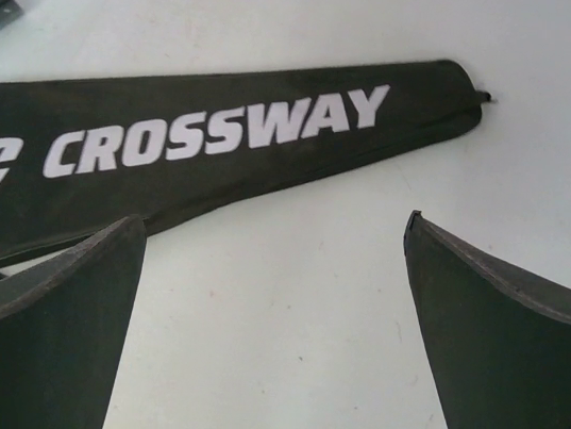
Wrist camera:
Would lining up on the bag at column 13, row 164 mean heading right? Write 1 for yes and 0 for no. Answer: 0
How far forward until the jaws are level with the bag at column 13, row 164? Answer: approximately 238 millimetres
